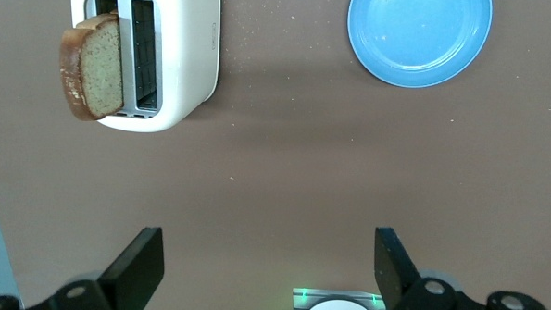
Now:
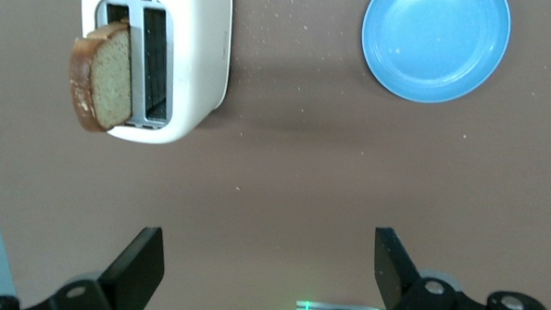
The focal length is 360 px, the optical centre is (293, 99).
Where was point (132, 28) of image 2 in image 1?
[121, 19]
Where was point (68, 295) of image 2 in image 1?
on the gripper
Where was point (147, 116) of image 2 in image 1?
[139, 105]
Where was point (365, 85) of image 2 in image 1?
[353, 73]
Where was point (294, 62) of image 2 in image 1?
[282, 52]
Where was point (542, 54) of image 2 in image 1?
[524, 37]
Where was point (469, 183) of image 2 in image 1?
[458, 167]
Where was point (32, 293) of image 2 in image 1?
[33, 289]
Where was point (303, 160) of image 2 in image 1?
[295, 148]
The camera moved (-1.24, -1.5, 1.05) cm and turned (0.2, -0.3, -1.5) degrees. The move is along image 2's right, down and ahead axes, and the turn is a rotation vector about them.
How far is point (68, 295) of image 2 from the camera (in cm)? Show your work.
Match in image 1: it moves with the camera, so can't triangulate
Depth ≈ 10.1 cm
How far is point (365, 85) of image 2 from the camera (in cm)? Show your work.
Match in image 1: (353, 73)
Lens distortion: small
Corrected for the turn = (353, 73) rotated by (-0.2, 0.3, 1.5) degrees = (356, 76)
Disparity in x = 356 - 365 = -9 px, too small to triangulate
Depth ≈ 54.6 cm
